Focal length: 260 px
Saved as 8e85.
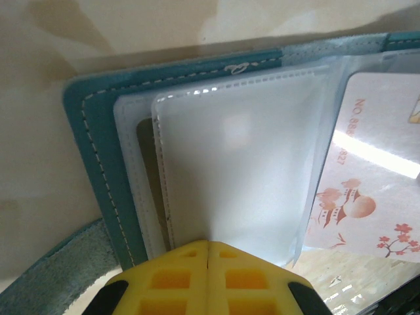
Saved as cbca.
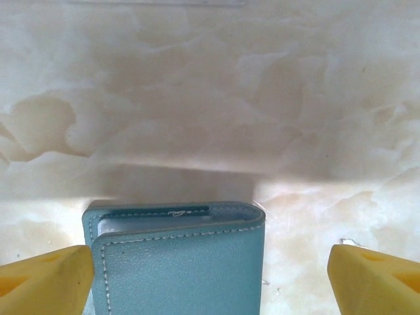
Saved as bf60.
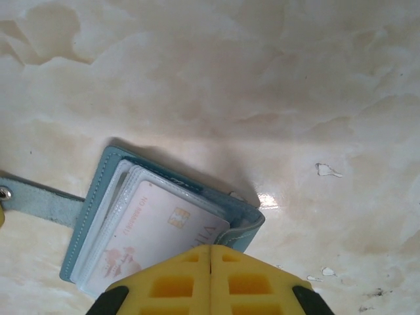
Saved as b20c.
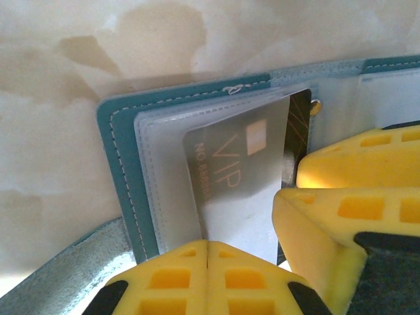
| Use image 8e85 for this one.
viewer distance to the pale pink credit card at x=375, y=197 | 10 cm |
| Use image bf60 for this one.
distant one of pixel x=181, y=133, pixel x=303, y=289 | Pixel x=181, y=133 |
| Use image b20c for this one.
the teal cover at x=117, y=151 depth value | 8 cm |
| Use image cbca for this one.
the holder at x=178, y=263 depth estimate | 11 cm |
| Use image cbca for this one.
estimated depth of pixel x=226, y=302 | 12 cm |
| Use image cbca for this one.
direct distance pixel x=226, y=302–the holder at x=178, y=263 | 3 cm |
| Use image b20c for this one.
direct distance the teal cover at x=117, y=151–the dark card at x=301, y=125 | 7 cm |
